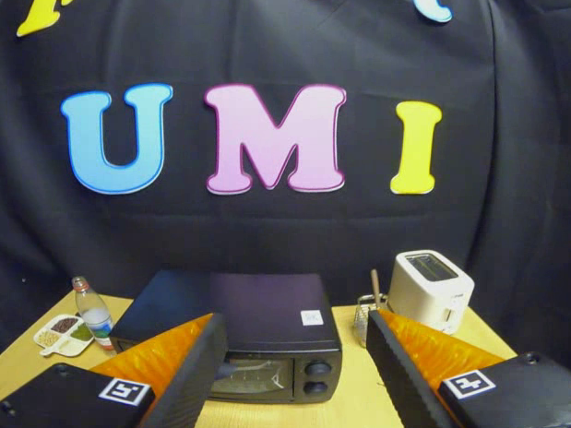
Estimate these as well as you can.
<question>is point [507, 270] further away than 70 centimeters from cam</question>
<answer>yes</answer>
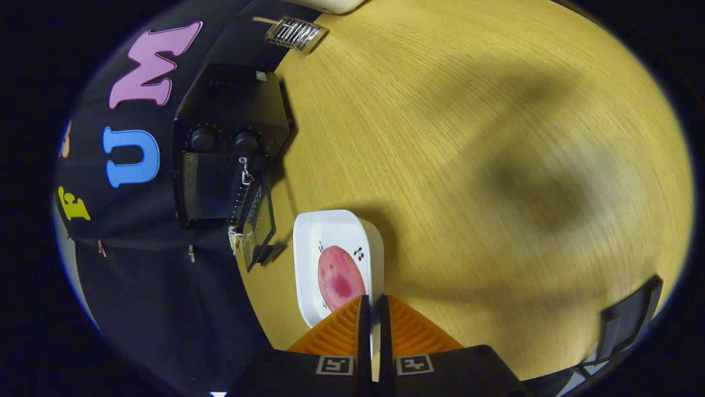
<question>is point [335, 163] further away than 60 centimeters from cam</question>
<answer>no</answer>
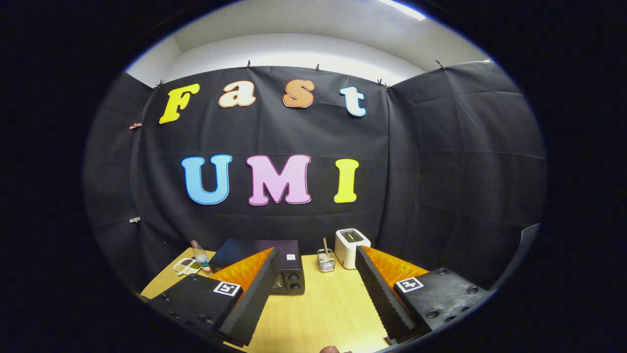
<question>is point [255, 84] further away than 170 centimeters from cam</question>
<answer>no</answer>
